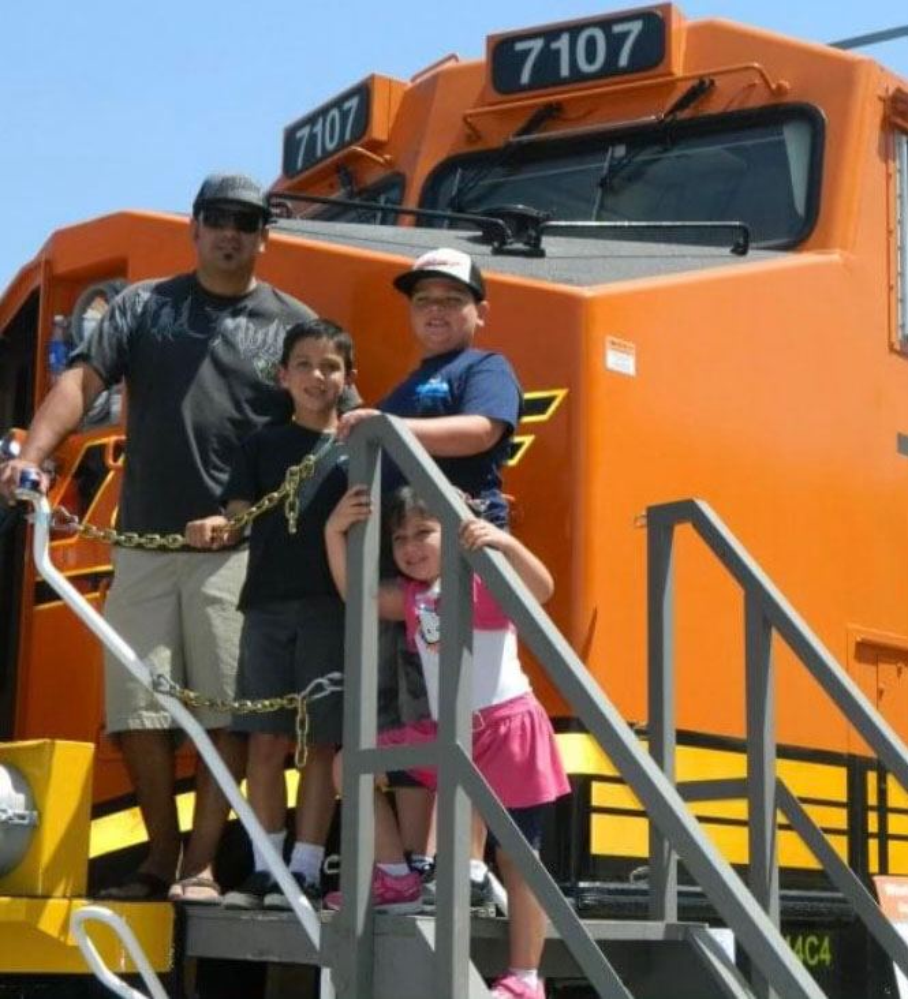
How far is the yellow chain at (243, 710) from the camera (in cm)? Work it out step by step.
Edge pixels: (152, 684), (315, 700)
Actual size ≈ 32.3 cm
Apparent size = √((315 − 152)² + (700 − 684)²) = 164 px
Focal length ≈ 1990 px
Distance = focal length × actual size ÷ apparent size = 1990 × 32.3 ÷ 164 = 391.9 cm
